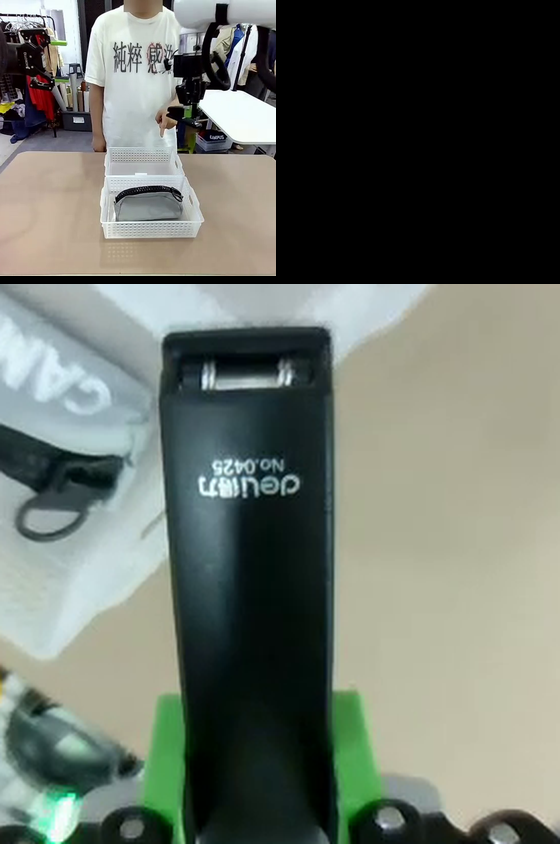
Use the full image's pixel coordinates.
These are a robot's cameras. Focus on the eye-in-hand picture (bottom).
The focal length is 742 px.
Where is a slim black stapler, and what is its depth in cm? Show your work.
Pixel: (247, 580)
Edge pixels: (174, 613), (333, 610)
Size in the image = √((333 − 174)² + (613 − 610)²) = 159 px
Real size ≈ 2.6 cm
Distance from the camera = focal length × real size ÷ size in the image = 742 × 2.6 ÷ 159 = 12.1 cm
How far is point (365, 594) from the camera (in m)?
0.498
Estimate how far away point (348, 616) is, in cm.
50.7
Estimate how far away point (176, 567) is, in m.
0.117
